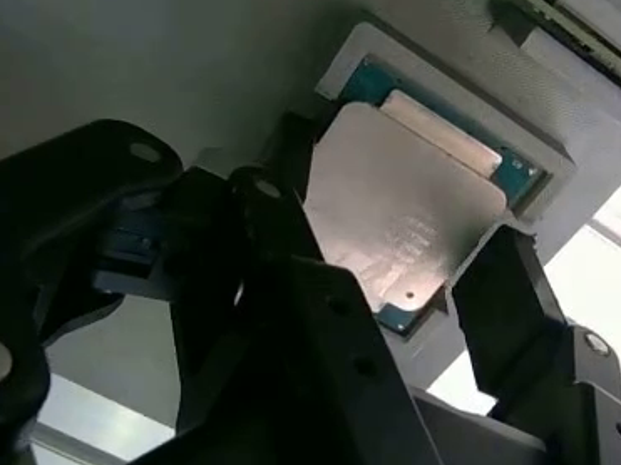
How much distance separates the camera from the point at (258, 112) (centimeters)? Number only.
15.3
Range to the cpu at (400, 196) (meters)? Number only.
0.144
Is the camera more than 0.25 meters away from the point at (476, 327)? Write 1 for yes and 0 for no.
0
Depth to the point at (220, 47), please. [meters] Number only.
0.147
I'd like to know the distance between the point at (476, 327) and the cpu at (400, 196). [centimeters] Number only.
3.2
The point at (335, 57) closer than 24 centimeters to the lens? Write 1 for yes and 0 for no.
1
